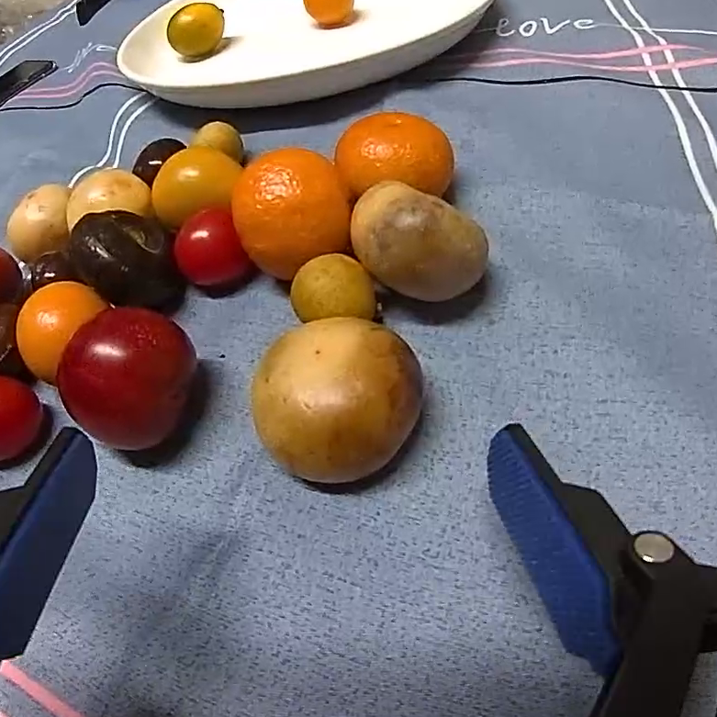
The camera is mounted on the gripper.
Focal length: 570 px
Input: For an observer way out past the green-yellow citrus and the large tan fruit near column 334, row 400, facing the camera, which would be the background object, the green-yellow citrus or the large tan fruit near column 334, row 400?
A: the large tan fruit
B: the green-yellow citrus
Output: A
Input: From the camera's view, does putting your hand on the right side of the green-yellow citrus and pushing move the green-yellow citrus toward the large tan fruit near column 334, row 400?
A: no
B: yes
Output: A
Input: If you walked around to the far side and faced the camera, would the large tan fruit near column 334, row 400 be on your right or left relative to the green-yellow citrus?
A: right
B: left
Output: B
